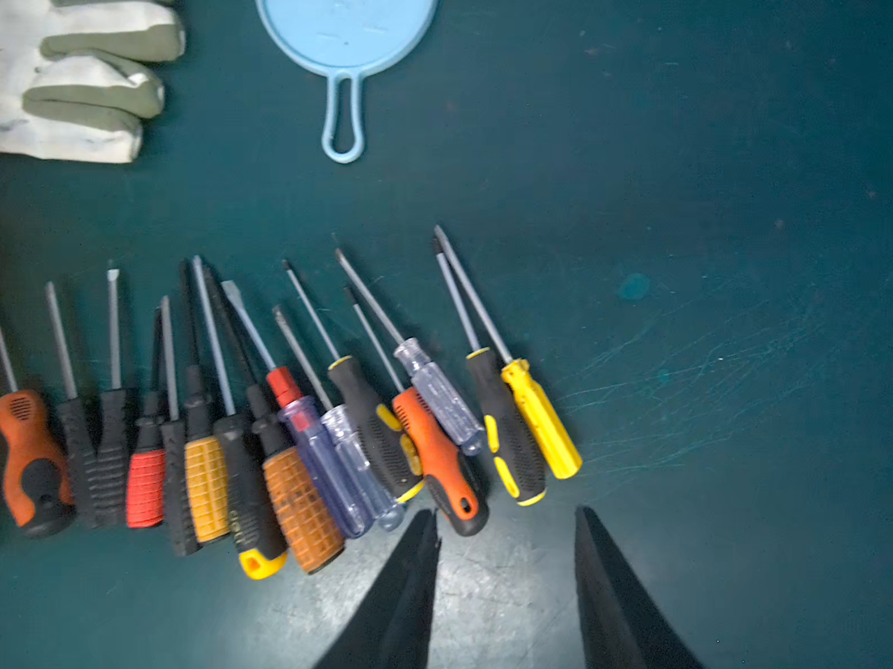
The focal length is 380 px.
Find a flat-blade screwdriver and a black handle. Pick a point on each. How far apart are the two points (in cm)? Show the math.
Flat-blade screwdriver: pixel (563, 457), depth ≈ 21.5 cm
Black handle: pixel (381, 433), depth ≈ 21.4 cm
Gap across the image ≈ 10.3 cm
Depth gap = 21.5 - 21.4 = 0.1 cm
Distance = sqrt(gap across the image^2 + depth gap^2) = sqrt(10.3^2 + 0.1^2) = 10.3 cm
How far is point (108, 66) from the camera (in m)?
0.243
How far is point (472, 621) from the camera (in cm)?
22.9
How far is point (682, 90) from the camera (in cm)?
24.5
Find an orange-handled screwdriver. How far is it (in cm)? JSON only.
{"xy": [49, 520], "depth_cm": 22.5}
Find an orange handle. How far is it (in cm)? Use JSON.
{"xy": [438, 454], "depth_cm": 21.6}
